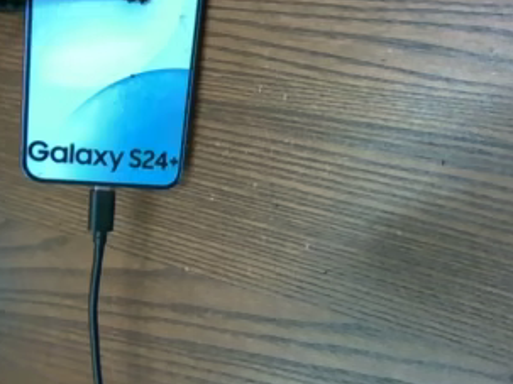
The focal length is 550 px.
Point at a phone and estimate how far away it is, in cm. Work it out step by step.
Pixel: (110, 46)
Opposite edges: (26, 70), (194, 77)
Apparent size = √((194 - 26)² + (77 - 70)²) = 168 px
Actual size ≈ 8.4 cm
Distance = focal length × actual size / apparent size = 550 × 8.4 / 168 = 27.5 cm
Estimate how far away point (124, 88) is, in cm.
26.8
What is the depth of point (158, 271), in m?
0.30
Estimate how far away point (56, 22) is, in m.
0.26
